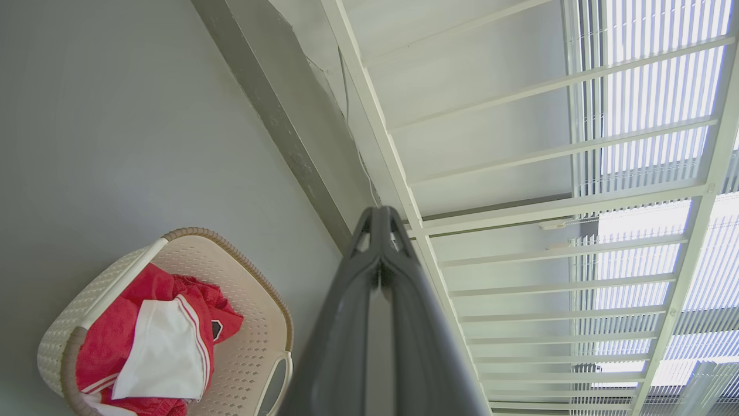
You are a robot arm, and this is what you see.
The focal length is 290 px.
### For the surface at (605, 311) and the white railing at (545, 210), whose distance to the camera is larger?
the surface at (605, 311)

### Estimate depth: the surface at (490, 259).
approximately 102.3 centimeters

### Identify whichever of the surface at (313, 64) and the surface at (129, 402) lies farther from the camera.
the surface at (313, 64)

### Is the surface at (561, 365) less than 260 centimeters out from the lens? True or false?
true

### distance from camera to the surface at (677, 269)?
approximately 86.3 centimeters

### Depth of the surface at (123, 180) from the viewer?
approximately 39.8 centimeters

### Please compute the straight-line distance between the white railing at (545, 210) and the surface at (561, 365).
approximately 83.1 centimeters

